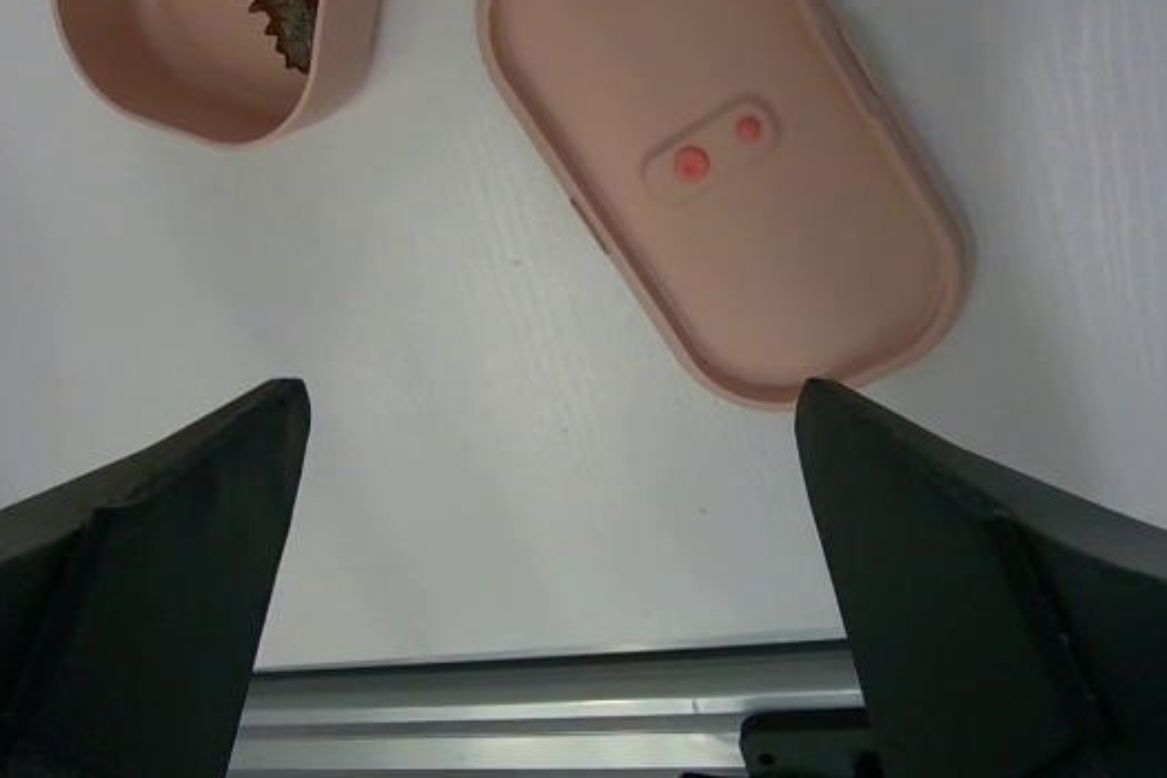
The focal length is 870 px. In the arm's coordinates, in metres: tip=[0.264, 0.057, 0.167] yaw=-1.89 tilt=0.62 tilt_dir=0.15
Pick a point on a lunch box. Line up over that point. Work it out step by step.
Lunch box: at (149, 18)
Going straight down, the gripper lands at: (695, 201)
Error right in the picture ≈ -0.204 m
Error up in the picture ≈ 0.058 m
Picture right, in the arm's axes = (cos(yaw), sin(yaw)) = (cos(-1.89), sin(-1.89)) = (-0.314, -0.949)
Picture up, in the arm's axes = (-sin(yaw), cos(yaw)) = (0.949, -0.314)
Move = error right * picture right + error up * picture up = -0.204 * (-0.314, -0.949) + 0.058 * (0.949, -0.314) = (0.119, 0.175) m
Goal = tip + move = (0.264, 0.057) + (0.119, 0.175) = (0.383, 0.232) m
Length of the move = sqrt(0.119^2 + 0.175^2) = 0.212 m
Already lined up (within 0.02 m)? 0.212 >= 0.02, so no
